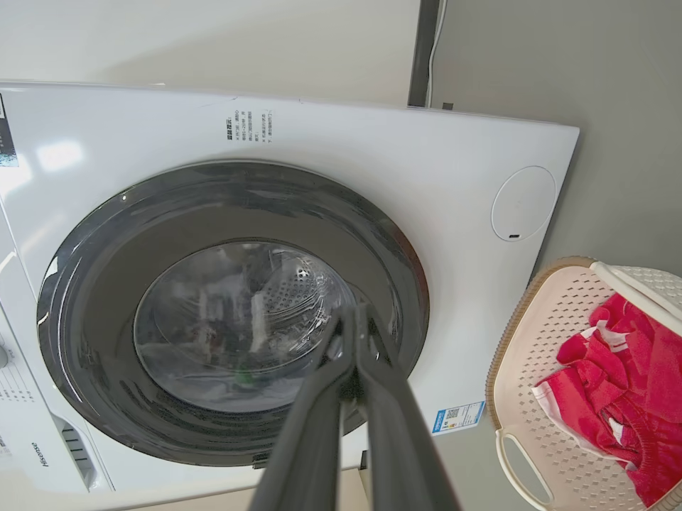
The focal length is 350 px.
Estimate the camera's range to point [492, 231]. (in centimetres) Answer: 47.5 cm
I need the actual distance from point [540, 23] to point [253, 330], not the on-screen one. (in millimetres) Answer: 625 mm
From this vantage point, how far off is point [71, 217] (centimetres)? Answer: 36.9 cm
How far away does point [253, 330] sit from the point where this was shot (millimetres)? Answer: 504 mm
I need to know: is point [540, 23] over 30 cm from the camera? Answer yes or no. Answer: yes
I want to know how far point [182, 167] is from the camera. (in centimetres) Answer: 35.2 cm
